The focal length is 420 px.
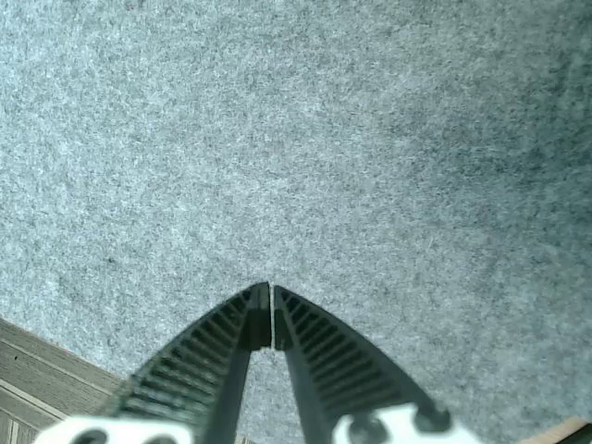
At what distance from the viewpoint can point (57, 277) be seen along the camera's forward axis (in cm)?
29.0

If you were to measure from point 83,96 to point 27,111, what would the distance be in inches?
1.94

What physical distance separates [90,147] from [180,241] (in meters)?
0.09

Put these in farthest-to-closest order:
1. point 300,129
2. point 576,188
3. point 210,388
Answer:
point 300,129 > point 576,188 > point 210,388

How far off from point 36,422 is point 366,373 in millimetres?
1645

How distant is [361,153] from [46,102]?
0.688 feet

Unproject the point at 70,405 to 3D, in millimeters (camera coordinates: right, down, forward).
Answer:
(-696, 568, 1301)

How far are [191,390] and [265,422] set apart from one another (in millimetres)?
185

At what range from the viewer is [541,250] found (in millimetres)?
195

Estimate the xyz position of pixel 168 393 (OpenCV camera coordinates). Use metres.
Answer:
(-0.026, 0.036, 0.088)

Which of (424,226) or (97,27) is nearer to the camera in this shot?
(424,226)

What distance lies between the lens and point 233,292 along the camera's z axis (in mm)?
250

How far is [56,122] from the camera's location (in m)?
0.27

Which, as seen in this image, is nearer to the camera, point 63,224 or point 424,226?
point 424,226

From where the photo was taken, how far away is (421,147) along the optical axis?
20.5 cm

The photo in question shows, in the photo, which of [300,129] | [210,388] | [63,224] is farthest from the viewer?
[63,224]

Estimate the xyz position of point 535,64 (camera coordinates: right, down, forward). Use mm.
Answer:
(107, -70, 186)

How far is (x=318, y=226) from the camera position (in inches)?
8.94

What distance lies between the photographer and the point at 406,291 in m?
0.22

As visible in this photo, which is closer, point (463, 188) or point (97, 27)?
point (463, 188)

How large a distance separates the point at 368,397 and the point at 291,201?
153mm

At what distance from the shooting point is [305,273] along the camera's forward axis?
0.23 metres

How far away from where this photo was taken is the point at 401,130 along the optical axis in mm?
207
